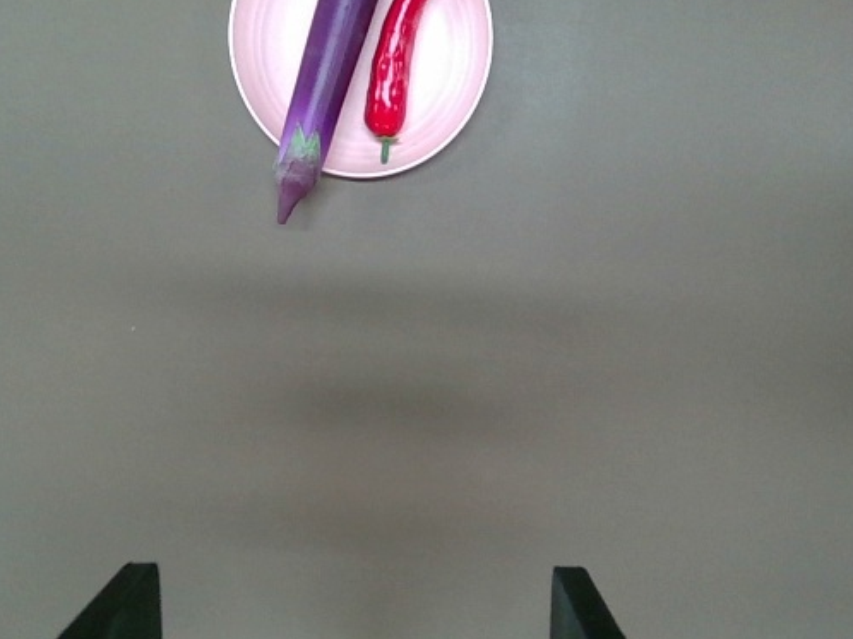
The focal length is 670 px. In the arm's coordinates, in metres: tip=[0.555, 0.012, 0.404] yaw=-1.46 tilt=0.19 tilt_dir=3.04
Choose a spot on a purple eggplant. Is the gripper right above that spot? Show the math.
Purple eggplant: pixel (334, 57)
Spot straight below the gripper: (407, 267)
Offset right in the image ~ -0.048 m
Offset up in the image ~ 0.162 m
Image right, in the arm's axes = (cos(yaw), sin(yaw)) = (cos(-1.46), sin(-1.46)) = (0.111, -0.994)
Image up, in the arm's axes = (-sin(yaw), cos(yaw)) = (0.994, 0.111)
Move = offset right * image right + offset up * image up = -0.048 * (0.111, -0.994) + 0.162 * (0.994, 0.111) = (0.156, 0.066) m
Goal = tip + move = (0.555, 0.012) + (0.156, 0.066) = (0.711, 0.078) m
Length of the move = sqrt(0.156**2 + 0.066**2) = 0.169 m
Lined up (within 0.02 m)? 0.169 >= 0.02, so no
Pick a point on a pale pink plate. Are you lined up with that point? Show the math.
Pale pink plate: pixel (449, 105)
Spot straight below the gripper: (407, 267)
Offset right in the image ~ 0.034 m
Offset up in the image ~ 0.129 m
Image right, in the arm's axes = (cos(yaw), sin(yaw)) = (cos(-1.46), sin(-1.46)) = (0.111, -0.994)
Image up, in the arm's axes = (-sin(yaw), cos(yaw)) = (0.994, 0.111)
Move = offset right * image right + offset up * image up = 0.034 * (0.111, -0.994) + 0.129 * (0.994, 0.111) = (0.132, -0.019) m
Goal = tip + move = (0.555, 0.012) + (0.132, -0.019) = (0.687, -0.007) m
Length of the move = sqrt(0.132**2 + (-0.019)**2) = 0.133 m
Lined up (within 0.02 m)? 0.133 >= 0.02, so no
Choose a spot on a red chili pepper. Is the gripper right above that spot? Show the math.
Red chili pepper: pixel (410, 36)
Spot straight below the gripper: (407, 267)
Offset right in the image ~ 0.005 m
Offset up in the image ~ 0.179 m
Image right, in the arm's axes = (cos(yaw), sin(yaw)) = (cos(-1.46), sin(-1.46)) = (0.111, -0.994)
Image up, in the arm's axes = (-sin(yaw), cos(yaw)) = (0.994, 0.111)
Move = offset right * image right + offset up * image up = 0.005 * (0.111, -0.994) + 0.179 * (0.994, 0.111) = (0.178, 0.015) m
Goal = tip + move = (0.555, 0.012) + (0.178, 0.015) = (0.733, 0.027) m
Length of the move = sqrt(0.178**2 + 0.015**2) = 0.179 m
Lined up (within 0.02 m)? 0.179 >= 0.02, so no
